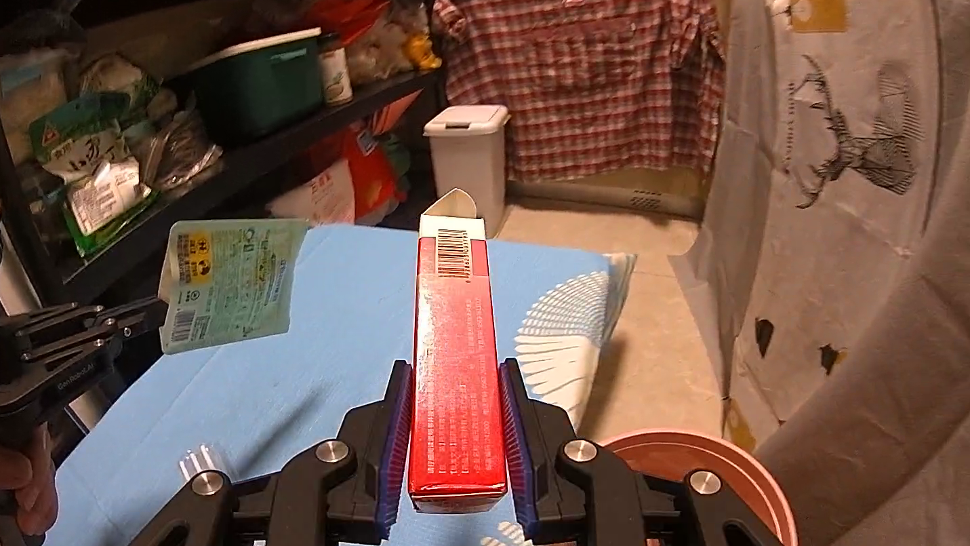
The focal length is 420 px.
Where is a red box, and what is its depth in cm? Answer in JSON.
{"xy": [455, 358], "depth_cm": 12.1}
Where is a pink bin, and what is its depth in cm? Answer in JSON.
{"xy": [746, 484], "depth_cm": 28.4}
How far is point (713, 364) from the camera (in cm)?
72.7
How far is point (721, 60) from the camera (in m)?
0.822
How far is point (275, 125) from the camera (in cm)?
63.7
